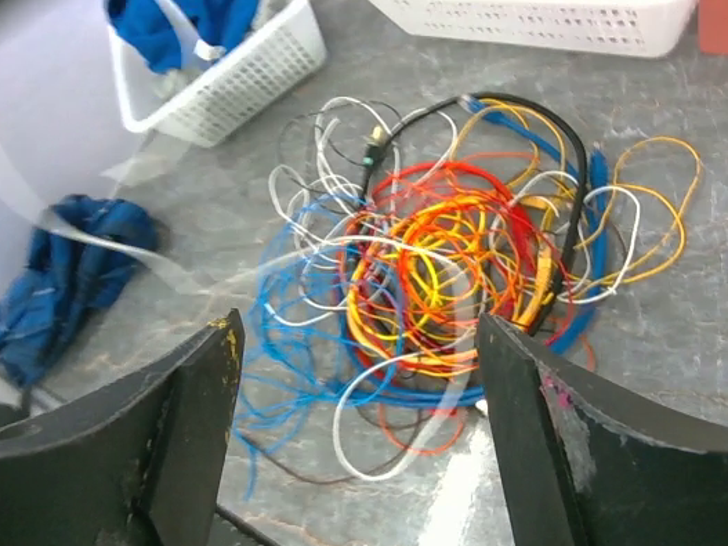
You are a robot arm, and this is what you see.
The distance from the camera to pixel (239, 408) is 51 centimetres.
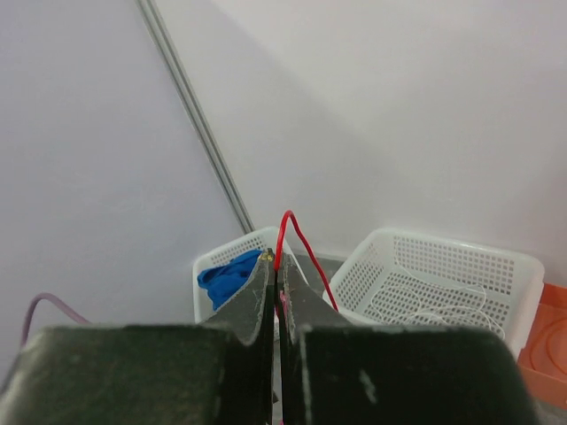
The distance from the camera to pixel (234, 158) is 98 centimetres.
